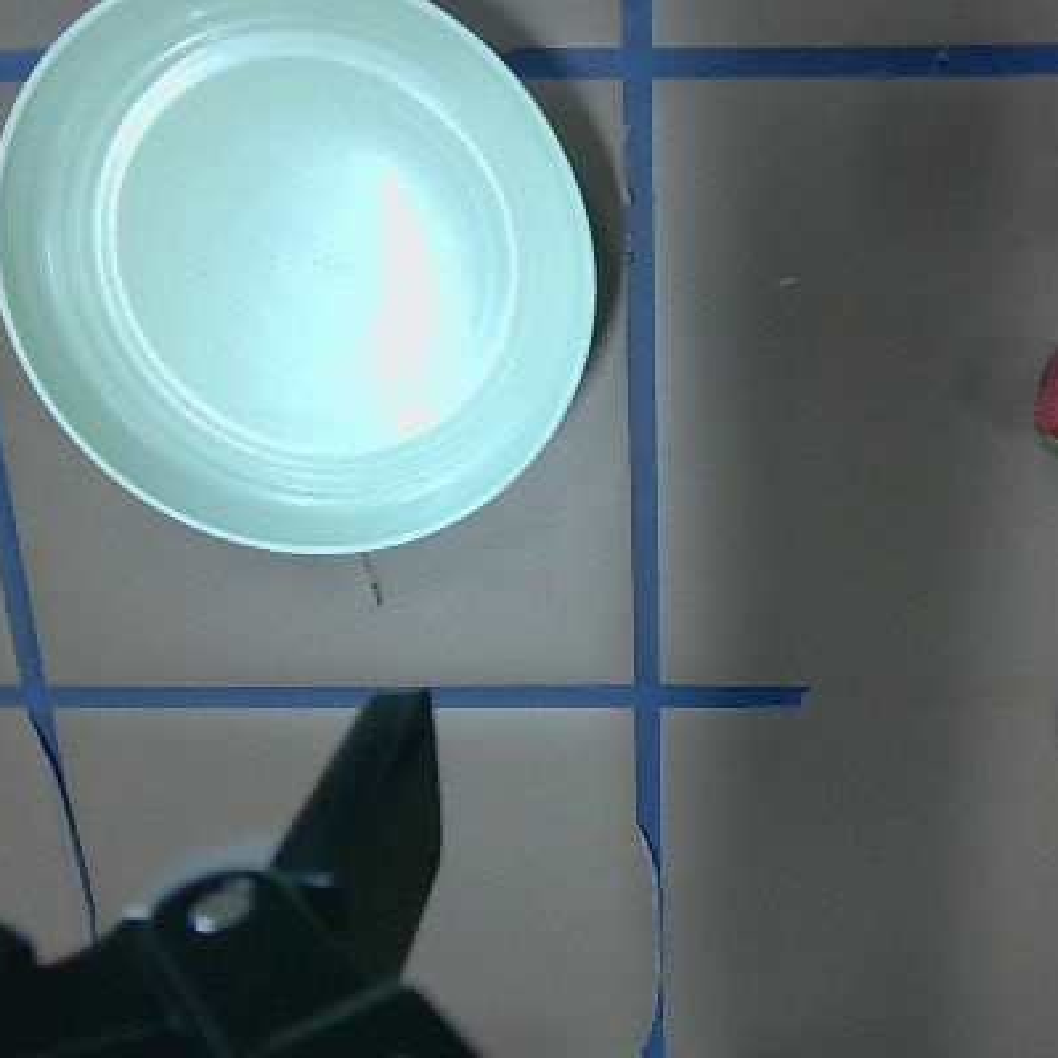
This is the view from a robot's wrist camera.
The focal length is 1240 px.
**Question:** I'm about to grab the mint-green plate at x=290, y=253. How wide is it in millimeters?
**Answer:** 197

**Question:** Along the viewing direction, how far away is the mint-green plate at x=290, y=253 in millimeters?
**Answer:** 421

